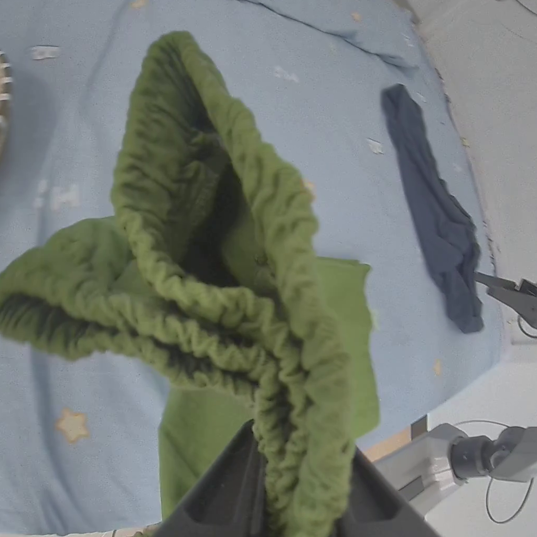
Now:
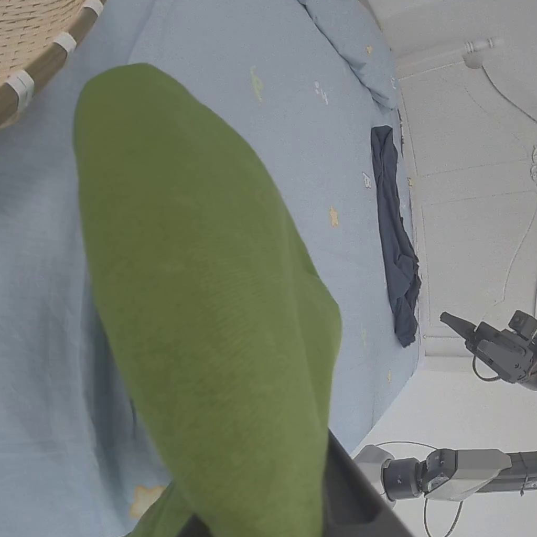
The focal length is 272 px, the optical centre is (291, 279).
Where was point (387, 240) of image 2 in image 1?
[422, 207]
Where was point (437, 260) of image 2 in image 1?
[514, 226]
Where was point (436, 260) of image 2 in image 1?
[513, 227]
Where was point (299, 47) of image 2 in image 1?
[251, 43]
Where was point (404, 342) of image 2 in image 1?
[463, 326]
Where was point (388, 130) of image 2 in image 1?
[400, 88]
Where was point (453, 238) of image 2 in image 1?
[529, 197]
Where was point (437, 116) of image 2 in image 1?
[481, 62]
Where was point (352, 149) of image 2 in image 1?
[344, 117]
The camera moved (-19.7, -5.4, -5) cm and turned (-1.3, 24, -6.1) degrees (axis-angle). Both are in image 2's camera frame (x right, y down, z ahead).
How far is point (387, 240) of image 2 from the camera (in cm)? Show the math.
Match in image 1: (422, 207)
Lens distortion: too large to triangulate
Estimated depth ≈ 69.2 cm
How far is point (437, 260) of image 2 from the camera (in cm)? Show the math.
Match in image 1: (514, 226)
Lens distortion: too large to triangulate
Estimated depth ≈ 100.0 cm
